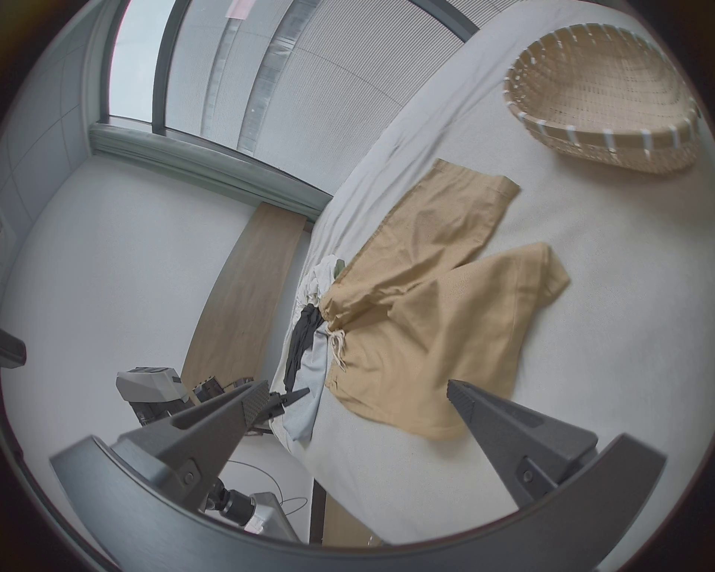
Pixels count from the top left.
does pixel (226, 166) sit closer to the lens than pixel (454, 219) does -> no
does pixel (220, 244) sit closer to the lens than pixel (256, 363) does -> no
does pixel (466, 142) sit closer to the lens than pixel (252, 223) does -> yes
If you measured straight from pixel (466, 142) to pixel (252, 223) with a ruler, what would you get? No need to be exact. -> 136 centimetres
Compute the depth of pixel (266, 187) in camera coordinates. No need to be exact. -> 121 centimetres
What's the spatial distance between pixel (256, 363) and pixel (220, 244)? No need to be exact. -> 83 centimetres
Now find how far pixel (226, 166) is from pixel (266, 187). No need to be exact. -> 32 centimetres
